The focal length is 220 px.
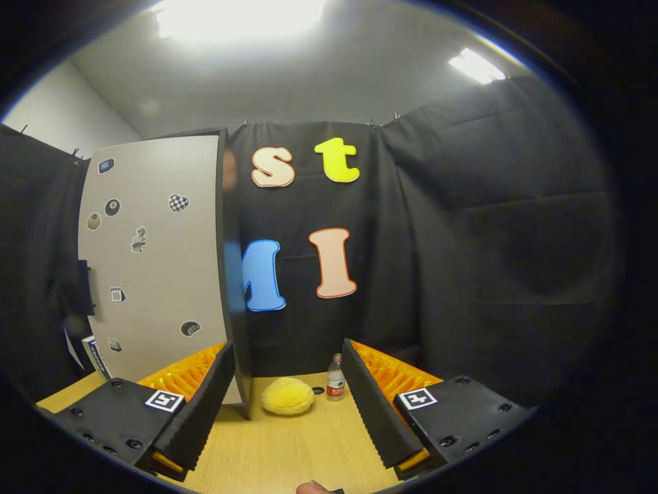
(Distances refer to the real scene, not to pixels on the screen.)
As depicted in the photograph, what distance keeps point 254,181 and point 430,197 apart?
674 mm

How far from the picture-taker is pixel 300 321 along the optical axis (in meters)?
0.78

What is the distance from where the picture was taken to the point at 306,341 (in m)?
0.78

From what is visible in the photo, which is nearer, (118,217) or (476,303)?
(118,217)

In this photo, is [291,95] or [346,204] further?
[291,95]

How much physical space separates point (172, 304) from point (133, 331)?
0.387ft

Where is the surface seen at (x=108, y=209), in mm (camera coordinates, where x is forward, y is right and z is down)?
(258, -398, -89)

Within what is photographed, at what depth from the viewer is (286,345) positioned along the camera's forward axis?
76.0 centimetres

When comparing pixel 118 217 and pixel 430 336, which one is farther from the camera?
pixel 430 336

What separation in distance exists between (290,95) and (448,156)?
3.754 ft

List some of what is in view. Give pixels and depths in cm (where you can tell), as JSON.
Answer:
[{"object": "wooden table", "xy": [286, 453]}, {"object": "small water bottle", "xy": [335, 377]}, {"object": "shoe cabinet", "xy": [155, 261], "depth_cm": 28.6}, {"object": "yellow fluffy shoe", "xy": [288, 396], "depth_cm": 49.0}, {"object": "dark handle", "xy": [83, 288]}]

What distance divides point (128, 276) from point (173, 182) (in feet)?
0.68

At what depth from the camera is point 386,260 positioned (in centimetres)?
81.7

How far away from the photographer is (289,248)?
79.7cm

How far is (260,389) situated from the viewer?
0.60 meters

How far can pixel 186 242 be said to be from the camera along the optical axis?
0.31 metres

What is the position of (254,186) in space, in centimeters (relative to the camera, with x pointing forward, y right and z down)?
(78.7, -27.2, -26.3)

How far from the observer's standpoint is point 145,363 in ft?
0.87
